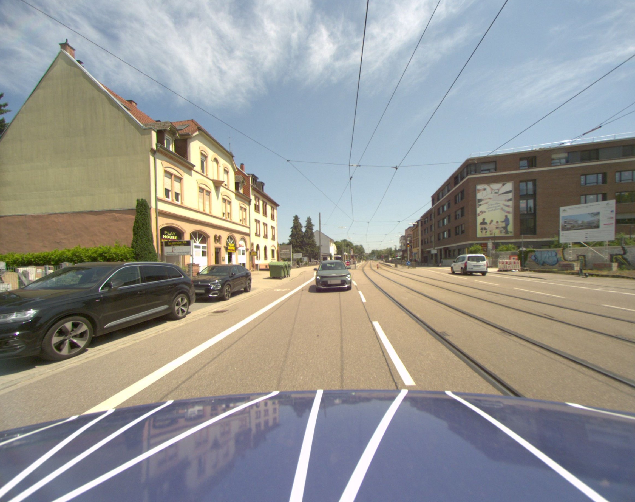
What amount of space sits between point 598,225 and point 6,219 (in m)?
44.0

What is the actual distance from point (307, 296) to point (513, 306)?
7783 mm

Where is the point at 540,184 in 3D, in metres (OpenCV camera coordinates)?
(33.36, -9.85, 37.50)

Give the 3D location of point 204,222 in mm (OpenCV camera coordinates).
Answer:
(-9958, -2447, 22376)

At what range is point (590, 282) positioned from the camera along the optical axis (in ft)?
45.1

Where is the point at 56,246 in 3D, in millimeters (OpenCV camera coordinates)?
(-18303, -245, 17748)

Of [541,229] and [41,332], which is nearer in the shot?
[41,332]

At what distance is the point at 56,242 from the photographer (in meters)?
17.8

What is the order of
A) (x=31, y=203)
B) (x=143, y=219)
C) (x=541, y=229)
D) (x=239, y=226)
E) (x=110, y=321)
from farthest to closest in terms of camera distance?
(x=541, y=229) → (x=239, y=226) → (x=31, y=203) → (x=143, y=219) → (x=110, y=321)

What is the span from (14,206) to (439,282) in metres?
29.8

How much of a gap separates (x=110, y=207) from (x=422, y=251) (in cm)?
7715

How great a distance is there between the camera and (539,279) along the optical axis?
16.3 m

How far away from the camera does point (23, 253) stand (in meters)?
18.2

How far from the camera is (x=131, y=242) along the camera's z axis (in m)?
16.9

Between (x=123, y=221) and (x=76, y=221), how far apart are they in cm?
370

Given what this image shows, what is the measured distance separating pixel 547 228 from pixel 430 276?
102 feet

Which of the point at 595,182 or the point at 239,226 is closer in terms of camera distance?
the point at 239,226

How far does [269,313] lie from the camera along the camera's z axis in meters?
8.43

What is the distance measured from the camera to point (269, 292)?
14.1m

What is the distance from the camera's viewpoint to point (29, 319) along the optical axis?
12.8 ft

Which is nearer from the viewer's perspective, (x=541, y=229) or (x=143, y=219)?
(x=143, y=219)

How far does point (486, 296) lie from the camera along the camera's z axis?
31.6ft

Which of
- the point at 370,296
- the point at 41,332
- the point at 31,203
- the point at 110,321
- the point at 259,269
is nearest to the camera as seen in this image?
the point at 41,332
